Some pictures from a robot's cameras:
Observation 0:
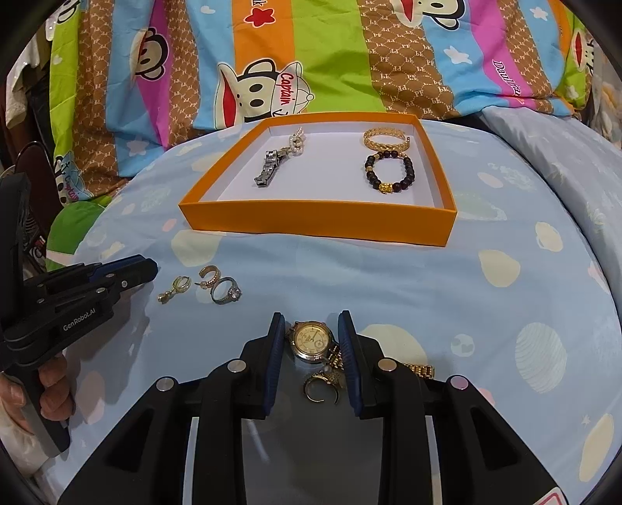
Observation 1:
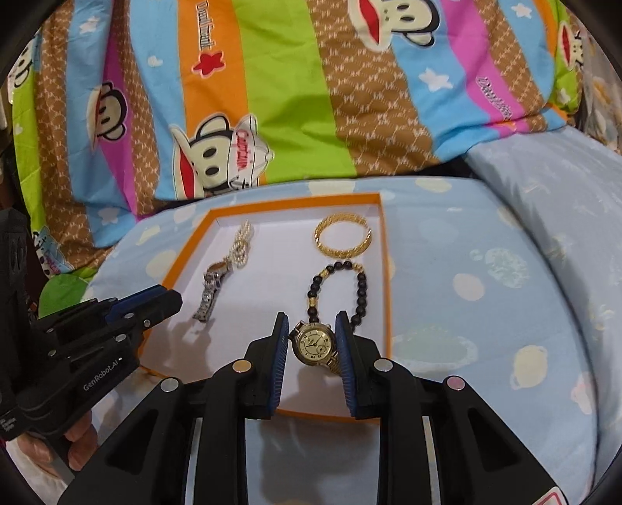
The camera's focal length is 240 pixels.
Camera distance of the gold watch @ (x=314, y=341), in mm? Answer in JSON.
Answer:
{"result_mm": 111}
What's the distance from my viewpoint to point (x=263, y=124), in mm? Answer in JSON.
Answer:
{"result_mm": 372}
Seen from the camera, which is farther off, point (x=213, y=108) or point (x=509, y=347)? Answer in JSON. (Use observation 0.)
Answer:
{"result": "point (x=213, y=108)"}
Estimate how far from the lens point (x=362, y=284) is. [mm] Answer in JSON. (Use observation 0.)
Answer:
{"result_mm": 140}
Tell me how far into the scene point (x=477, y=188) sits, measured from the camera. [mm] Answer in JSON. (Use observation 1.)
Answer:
{"result_mm": 261}
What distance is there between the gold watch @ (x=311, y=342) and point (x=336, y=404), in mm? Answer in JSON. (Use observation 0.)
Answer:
{"result_mm": 34}
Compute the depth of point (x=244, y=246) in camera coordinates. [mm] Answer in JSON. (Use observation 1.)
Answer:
{"result_mm": 253}
